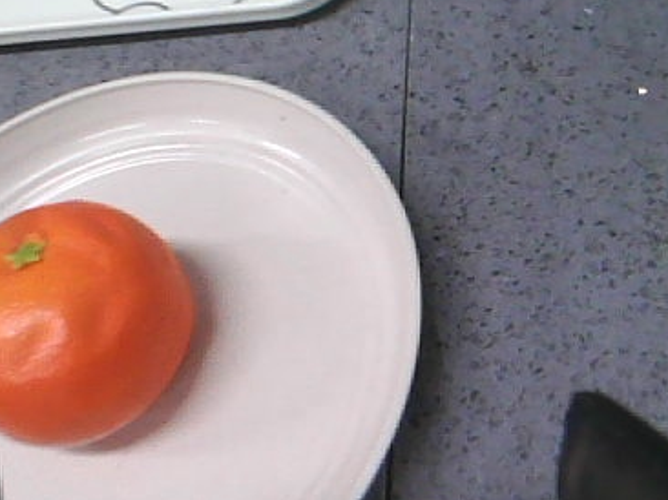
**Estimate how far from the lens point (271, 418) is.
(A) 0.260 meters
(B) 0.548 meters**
(A)

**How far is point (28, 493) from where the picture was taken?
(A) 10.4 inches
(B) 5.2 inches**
(A)

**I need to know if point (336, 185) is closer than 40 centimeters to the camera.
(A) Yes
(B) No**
(A)

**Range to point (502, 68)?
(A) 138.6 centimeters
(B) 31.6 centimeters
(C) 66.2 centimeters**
(B)

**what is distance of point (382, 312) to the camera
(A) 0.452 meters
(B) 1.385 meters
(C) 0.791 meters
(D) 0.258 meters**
(D)

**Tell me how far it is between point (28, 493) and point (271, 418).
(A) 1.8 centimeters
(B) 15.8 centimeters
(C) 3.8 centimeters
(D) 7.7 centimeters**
(D)

